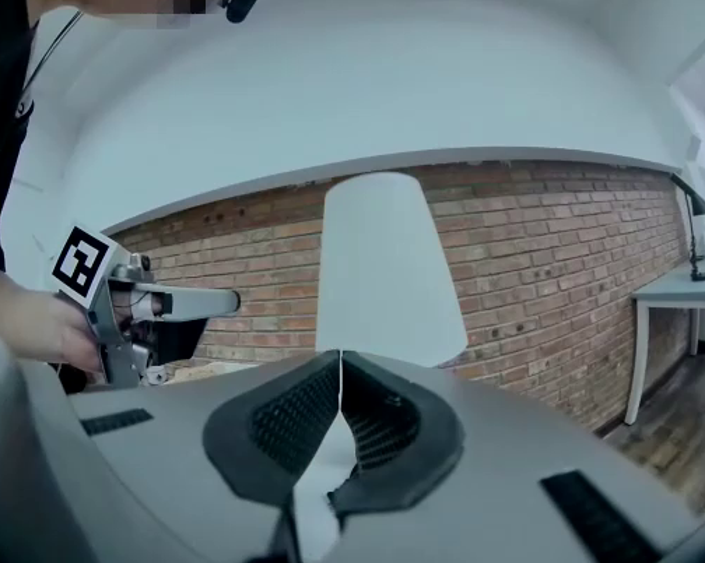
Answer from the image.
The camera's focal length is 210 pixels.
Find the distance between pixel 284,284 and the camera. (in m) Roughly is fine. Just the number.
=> 0.76
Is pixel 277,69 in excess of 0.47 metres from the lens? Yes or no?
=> Yes.
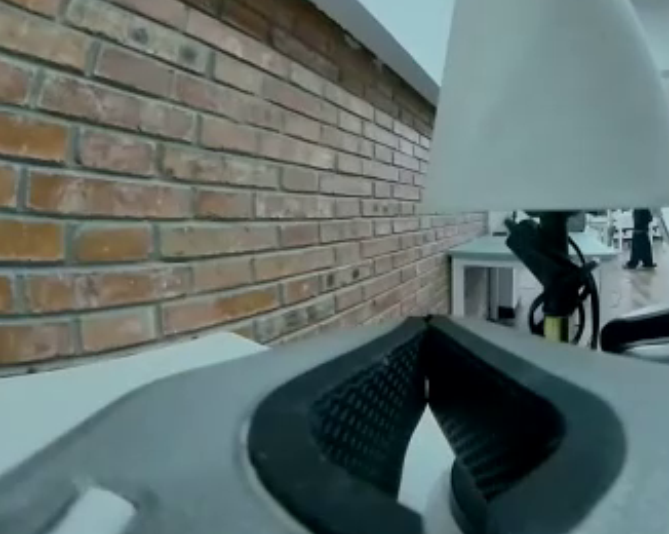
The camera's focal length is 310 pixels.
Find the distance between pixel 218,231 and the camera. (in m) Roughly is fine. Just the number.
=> 0.55
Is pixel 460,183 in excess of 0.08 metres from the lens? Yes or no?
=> Yes.
